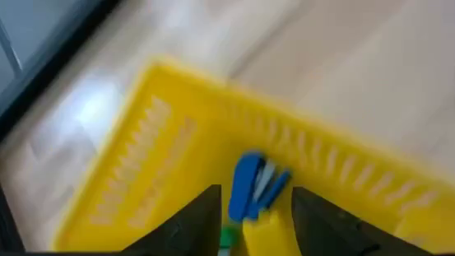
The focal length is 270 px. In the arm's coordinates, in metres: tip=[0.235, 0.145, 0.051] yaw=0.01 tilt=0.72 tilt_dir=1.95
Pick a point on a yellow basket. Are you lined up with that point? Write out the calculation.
Yellow basket: at (141, 165)
Spot straight below the gripper: (273, 207)
Error right in the image ≈ -0.080 m
Error up in the image ≈ 0.027 m
Image right, in the arm's axes = (cos(yaw), sin(yaw)) = (cos(0.01), sin(0.01)) = (1.000, 0.010)
Image up, in the arm's axes = (-sin(yaw), cos(yaw)) = (-0.010, 1.000)
Move = error right * image right + error up * image up = -0.080 * (1.000, 0.010) + 0.027 * (-0.010, 1.000) = (-0.080, 0.026) m
New position = tip + move = (0.235, 0.145) + (-0.080, 0.026) = (0.155, 0.171) m
Length of the move = sqrt((-0.080)^2 + 0.026^2) = 0.084 m
Lined up (within 0.02 m)? 0.084 >= 0.02, so no
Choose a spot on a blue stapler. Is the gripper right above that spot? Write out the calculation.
Blue stapler: at (248, 187)
Spot straight below the gripper: (273, 207)
Error right in the image ≈ -0.012 m
Error up in the image ≈ 0.010 m
Image right, in the arm's axes = (cos(yaw), sin(yaw)) = (cos(0.01), sin(0.01)) = (1.000, 0.010)
Image up, in the arm's axes = (-sin(yaw), cos(yaw)) = (-0.010, 1.000)
Move = error right * image right + error up * image up = -0.012 * (1.000, 0.010) + 0.010 * (-0.010, 1.000) = (-0.012, 0.010) m
New position = tip + move = (0.235, 0.145) + (-0.012, 0.010) = (0.223, 0.155) m
Length of the move = sqrt((-0.012)^2 + 0.010^2) = 0.016 m
Lined up (within 0.02 m)? 0.016 < 0.02, so yes
